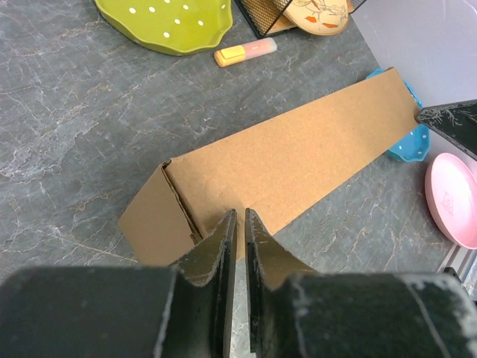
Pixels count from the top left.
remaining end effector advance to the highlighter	12 inches
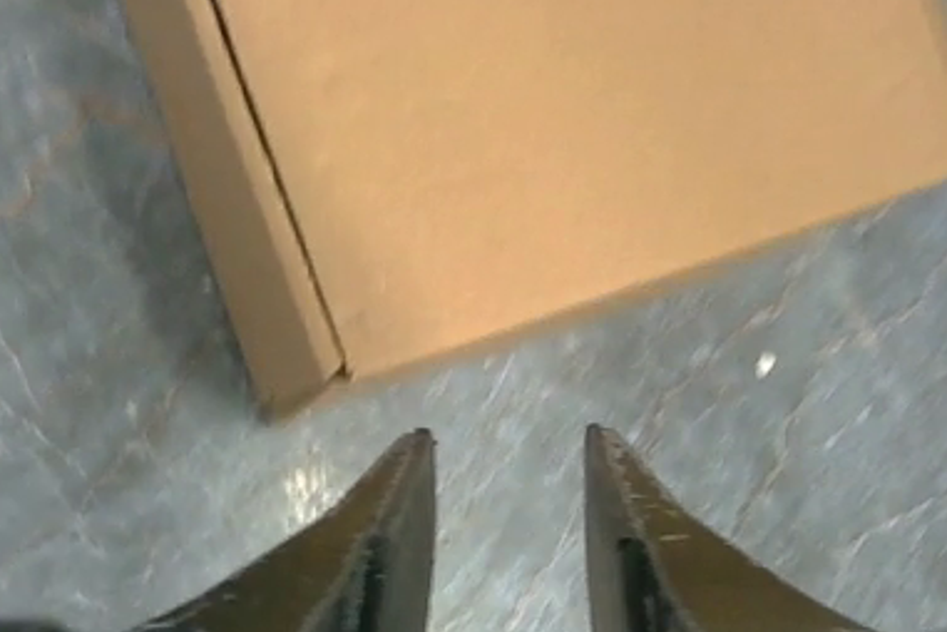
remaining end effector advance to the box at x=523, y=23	6 inches
